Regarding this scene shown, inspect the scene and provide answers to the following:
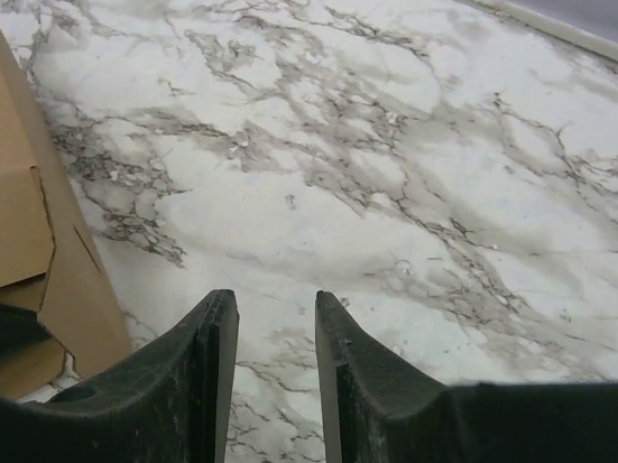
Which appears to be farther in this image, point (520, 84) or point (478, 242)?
point (520, 84)

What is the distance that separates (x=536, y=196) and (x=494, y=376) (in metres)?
0.127

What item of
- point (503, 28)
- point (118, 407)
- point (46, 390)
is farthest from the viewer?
point (503, 28)

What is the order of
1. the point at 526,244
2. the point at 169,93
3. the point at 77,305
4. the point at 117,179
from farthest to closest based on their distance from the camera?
1. the point at 169,93
2. the point at 117,179
3. the point at 526,244
4. the point at 77,305

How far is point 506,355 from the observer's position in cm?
27.8

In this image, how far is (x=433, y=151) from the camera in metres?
0.347

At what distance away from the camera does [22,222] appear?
181 mm

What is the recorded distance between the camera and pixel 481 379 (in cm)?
27.1

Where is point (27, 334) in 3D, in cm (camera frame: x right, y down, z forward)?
(-15.0, 5.5, 25.2)

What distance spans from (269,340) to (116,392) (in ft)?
0.708

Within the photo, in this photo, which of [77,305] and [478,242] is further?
[478,242]

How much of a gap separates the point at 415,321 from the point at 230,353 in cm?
17.6

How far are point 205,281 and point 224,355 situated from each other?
18.3 cm

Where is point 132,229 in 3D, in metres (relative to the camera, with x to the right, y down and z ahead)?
(-0.117, -0.001, 0.319)

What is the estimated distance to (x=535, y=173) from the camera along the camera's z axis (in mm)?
338

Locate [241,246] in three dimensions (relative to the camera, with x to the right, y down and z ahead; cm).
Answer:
(-4.4, 0.9, 31.3)

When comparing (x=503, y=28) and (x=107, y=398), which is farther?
(x=503, y=28)

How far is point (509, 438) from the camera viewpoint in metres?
0.031

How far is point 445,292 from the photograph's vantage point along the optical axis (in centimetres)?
29.6

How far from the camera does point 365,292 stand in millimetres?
297

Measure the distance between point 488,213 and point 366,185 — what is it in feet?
0.268

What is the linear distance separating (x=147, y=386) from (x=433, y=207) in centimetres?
27.6

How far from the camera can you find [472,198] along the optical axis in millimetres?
328
